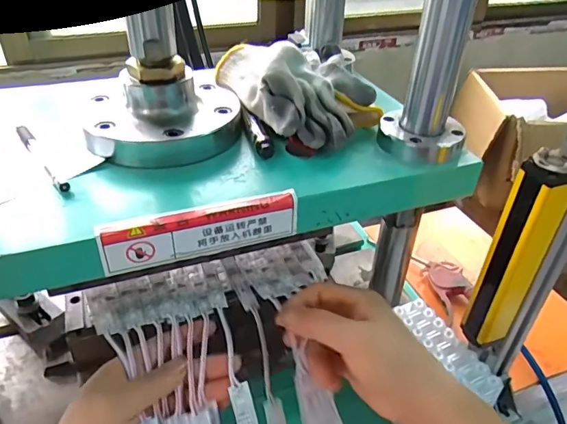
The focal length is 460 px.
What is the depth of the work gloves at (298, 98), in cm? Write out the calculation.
Edges: (235, 45), (341, 146)
Real size parallel to the image plane: about 14.5 cm
Size in pixels = sqrt((341 - 235)^2 + (146 - 45)^2) = 146 px
Depth = focal length * real size / size in pixels = 460 * 14.5 / 146 = 45.7 cm
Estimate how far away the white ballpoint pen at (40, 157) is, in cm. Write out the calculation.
Edges: (17, 126), (66, 193)
Real size parallel to the image plane: about 7.1 cm
Size in pixels = sqrt((66 - 17)^2 + (193 - 126)^2) = 83 px
Depth = focal length * real size / size in pixels = 460 * 7.1 / 83 = 39.3 cm
